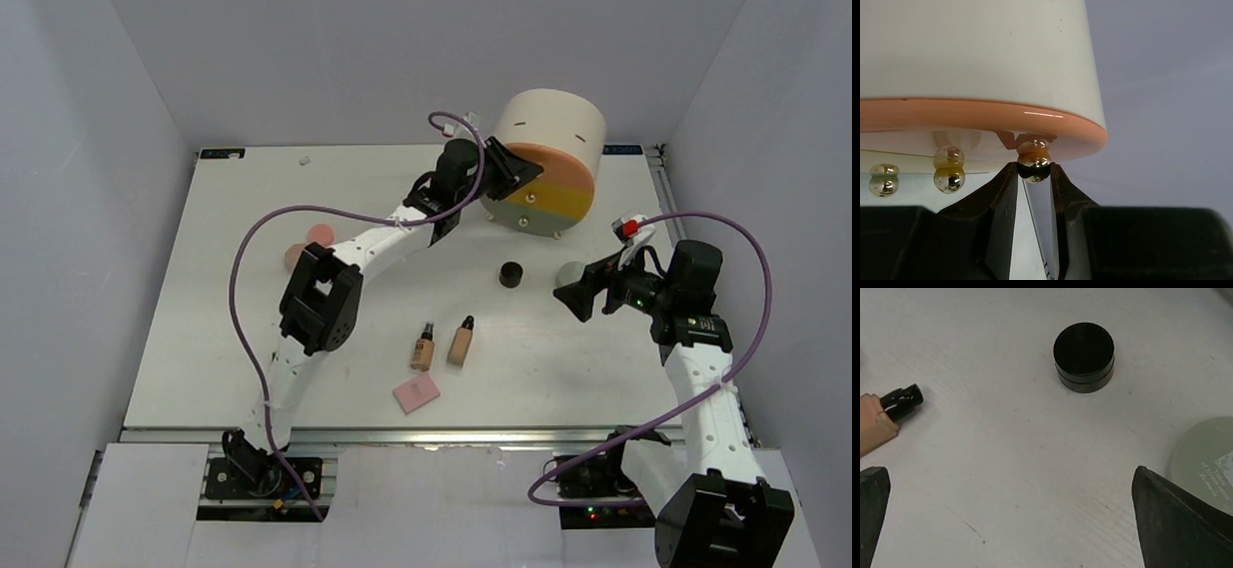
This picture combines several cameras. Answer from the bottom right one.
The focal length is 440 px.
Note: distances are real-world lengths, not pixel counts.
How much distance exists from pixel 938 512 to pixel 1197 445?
19.4 cm

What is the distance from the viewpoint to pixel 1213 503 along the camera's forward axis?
0.922ft

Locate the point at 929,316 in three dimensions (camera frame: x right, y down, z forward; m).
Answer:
(-0.106, -0.101, 0.393)

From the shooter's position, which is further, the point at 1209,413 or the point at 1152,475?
the point at 1209,413

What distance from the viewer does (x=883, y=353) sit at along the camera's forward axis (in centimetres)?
38.6

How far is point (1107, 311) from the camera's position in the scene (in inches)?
14.55

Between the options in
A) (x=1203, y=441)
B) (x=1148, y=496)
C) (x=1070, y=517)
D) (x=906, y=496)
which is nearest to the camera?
(x=1148, y=496)

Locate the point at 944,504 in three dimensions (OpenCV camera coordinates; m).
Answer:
(-0.078, 0.059, 0.333)

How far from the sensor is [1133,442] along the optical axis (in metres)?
0.33

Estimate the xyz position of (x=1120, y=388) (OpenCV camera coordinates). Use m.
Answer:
(0.057, -0.031, 0.346)

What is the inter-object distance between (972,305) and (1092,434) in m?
0.16

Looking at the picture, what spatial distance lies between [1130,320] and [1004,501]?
17.9 centimetres

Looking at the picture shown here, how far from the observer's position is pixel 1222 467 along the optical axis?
287 mm

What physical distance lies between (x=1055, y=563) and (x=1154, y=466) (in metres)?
0.10

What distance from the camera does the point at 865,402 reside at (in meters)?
0.34

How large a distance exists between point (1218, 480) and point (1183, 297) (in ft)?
0.53

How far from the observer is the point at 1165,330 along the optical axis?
35.7 centimetres

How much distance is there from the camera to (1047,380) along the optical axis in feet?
1.17

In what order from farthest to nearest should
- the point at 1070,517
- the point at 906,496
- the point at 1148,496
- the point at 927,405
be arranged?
the point at 927,405
the point at 906,496
the point at 1070,517
the point at 1148,496

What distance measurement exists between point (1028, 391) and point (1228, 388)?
15.3cm

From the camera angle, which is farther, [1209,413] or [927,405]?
[927,405]

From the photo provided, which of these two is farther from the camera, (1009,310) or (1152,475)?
(1009,310)

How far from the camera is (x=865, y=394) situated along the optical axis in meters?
0.34
